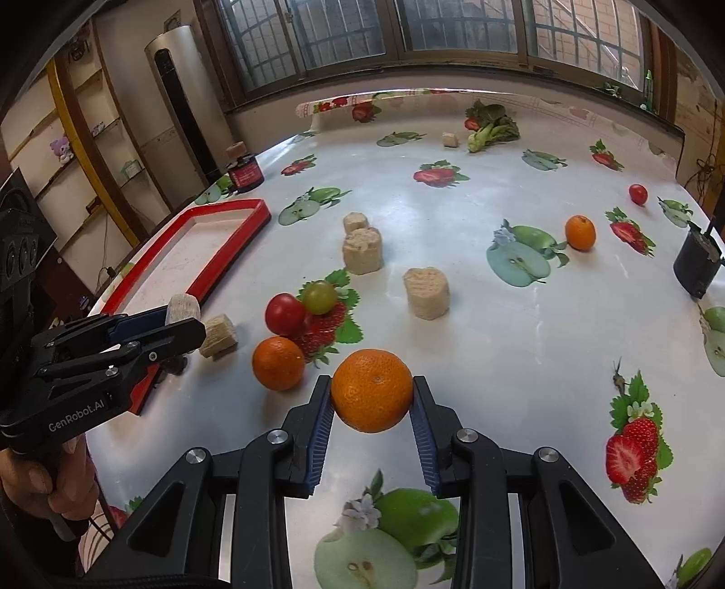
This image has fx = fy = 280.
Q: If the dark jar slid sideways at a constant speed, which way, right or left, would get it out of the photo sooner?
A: left
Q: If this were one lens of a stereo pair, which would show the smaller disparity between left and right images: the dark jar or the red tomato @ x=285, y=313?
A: the dark jar
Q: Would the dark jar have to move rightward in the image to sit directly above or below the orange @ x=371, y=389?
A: yes
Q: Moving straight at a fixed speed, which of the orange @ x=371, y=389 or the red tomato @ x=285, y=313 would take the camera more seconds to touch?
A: the red tomato
